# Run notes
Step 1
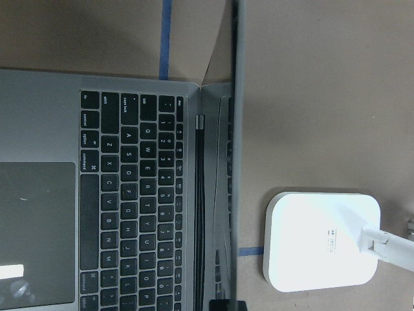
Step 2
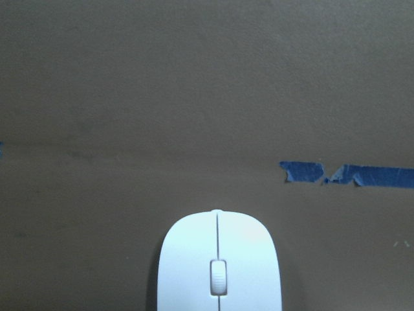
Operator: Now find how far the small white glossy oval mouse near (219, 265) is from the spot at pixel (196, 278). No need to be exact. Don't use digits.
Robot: One centimetre.
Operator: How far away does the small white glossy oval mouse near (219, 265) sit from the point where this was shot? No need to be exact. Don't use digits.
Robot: Fourteen centimetres.
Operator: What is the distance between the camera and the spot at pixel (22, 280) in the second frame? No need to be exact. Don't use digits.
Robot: Sixteen centimetres.
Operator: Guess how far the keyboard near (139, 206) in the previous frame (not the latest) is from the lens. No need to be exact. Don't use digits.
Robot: Thirty-one centimetres.
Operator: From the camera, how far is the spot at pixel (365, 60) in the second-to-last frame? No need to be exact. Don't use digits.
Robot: Forty-two centimetres.
